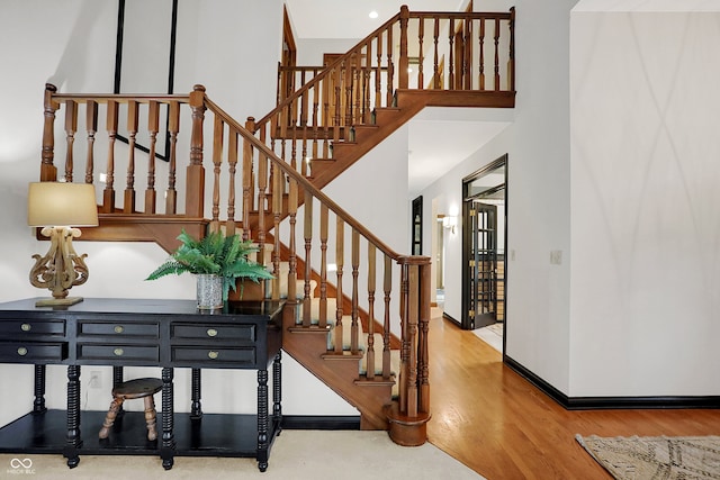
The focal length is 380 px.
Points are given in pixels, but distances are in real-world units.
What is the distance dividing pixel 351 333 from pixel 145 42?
3.51 meters

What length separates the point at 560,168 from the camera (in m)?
3.14

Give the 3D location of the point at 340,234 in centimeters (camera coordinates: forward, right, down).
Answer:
(248, -13, -4)

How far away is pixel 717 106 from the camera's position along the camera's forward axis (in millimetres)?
3064

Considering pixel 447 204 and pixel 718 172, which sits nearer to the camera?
pixel 718 172

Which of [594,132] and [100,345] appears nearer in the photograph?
[100,345]

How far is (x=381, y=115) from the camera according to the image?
13.3 ft

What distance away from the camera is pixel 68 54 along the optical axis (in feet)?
8.77

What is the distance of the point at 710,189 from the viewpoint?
3039 mm

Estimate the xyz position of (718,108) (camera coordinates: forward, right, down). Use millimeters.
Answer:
(3066, 2906, -1067)

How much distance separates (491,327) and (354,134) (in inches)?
155

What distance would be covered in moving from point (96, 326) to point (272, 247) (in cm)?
132

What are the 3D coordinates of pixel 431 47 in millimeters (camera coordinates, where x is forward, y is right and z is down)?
(7656, 1446, -3895)

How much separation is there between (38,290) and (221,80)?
321 centimetres

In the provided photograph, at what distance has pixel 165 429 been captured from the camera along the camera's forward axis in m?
2.08

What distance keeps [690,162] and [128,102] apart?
13.8ft

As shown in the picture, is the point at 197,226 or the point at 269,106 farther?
the point at 269,106

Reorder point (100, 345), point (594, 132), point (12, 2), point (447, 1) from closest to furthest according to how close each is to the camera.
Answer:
point (100, 345), point (12, 2), point (594, 132), point (447, 1)

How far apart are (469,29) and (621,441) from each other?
395cm

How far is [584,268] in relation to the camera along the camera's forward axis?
2998mm

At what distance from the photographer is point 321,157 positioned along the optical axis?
4.25m

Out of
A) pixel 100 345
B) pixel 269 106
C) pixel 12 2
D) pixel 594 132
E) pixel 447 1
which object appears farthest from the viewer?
pixel 447 1

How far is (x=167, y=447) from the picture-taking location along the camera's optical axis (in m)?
2.08
